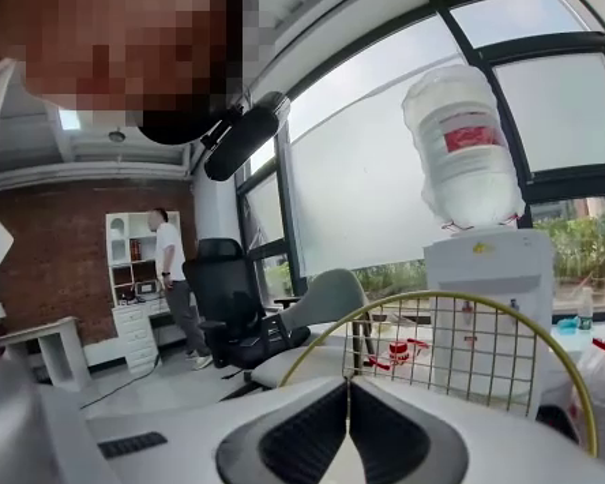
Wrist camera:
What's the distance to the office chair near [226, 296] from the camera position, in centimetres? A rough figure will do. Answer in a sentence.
The office chair near [226, 296] is at a depth of 138 centimetres.

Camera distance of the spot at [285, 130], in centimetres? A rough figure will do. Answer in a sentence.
In camera coordinates, the spot at [285, 130] has a depth of 204 centimetres.

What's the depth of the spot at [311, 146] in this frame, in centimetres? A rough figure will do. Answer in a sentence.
The distance between the lens and the spot at [311, 146] is 179 centimetres.

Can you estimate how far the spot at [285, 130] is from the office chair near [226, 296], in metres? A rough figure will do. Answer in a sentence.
A straight line from the office chair near [226, 296] to the spot at [285, 130] would be 1.66 metres long.

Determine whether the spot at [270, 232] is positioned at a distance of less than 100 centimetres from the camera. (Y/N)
N.

